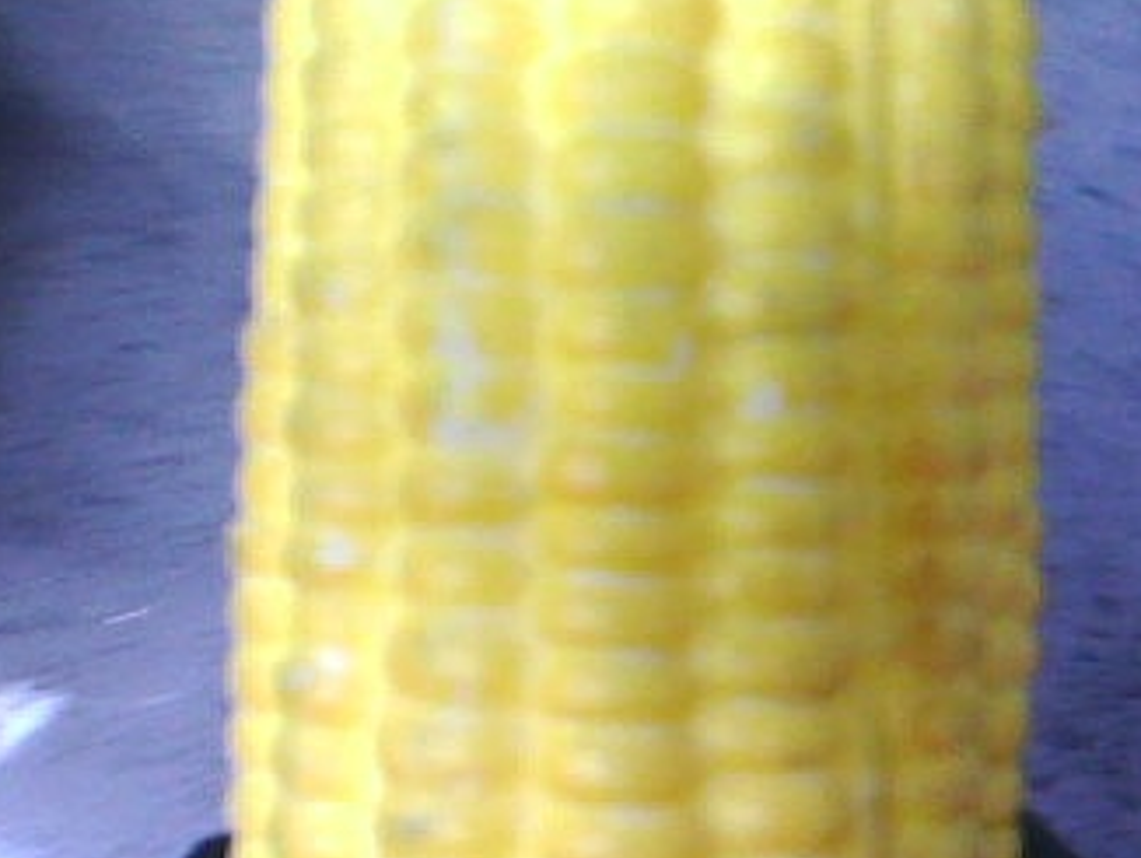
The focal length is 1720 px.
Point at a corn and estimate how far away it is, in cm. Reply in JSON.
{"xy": [645, 492], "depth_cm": 7.7}
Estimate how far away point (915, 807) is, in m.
0.083
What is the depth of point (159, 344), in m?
0.297
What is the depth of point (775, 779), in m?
0.078
